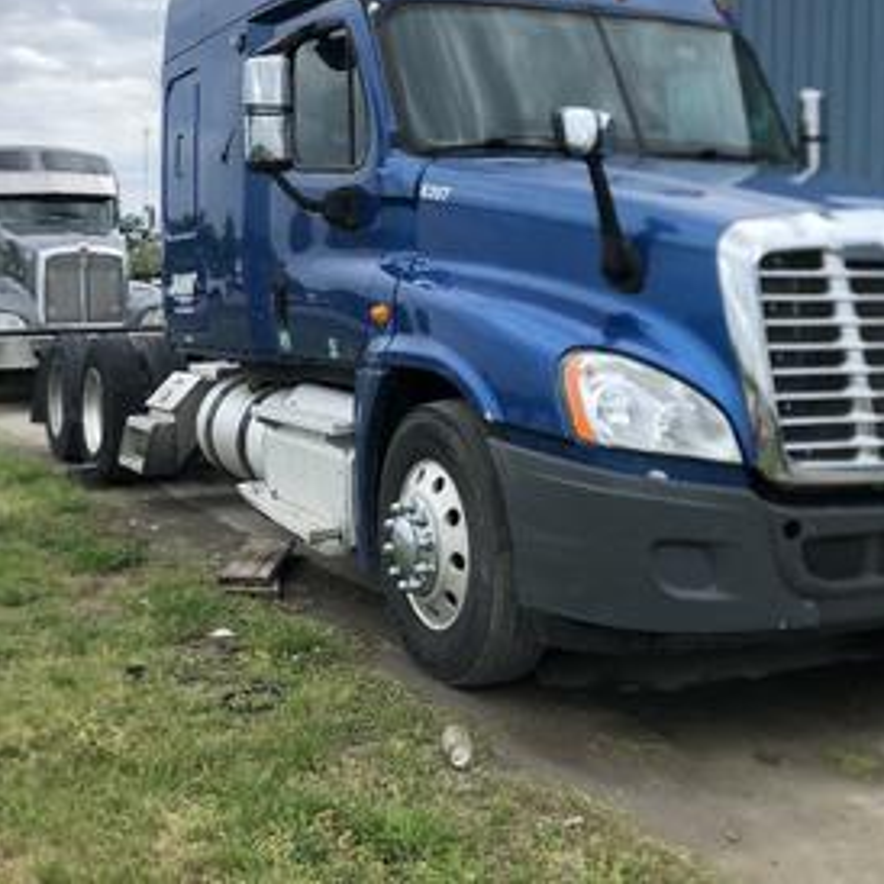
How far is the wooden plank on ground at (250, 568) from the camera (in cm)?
678.1
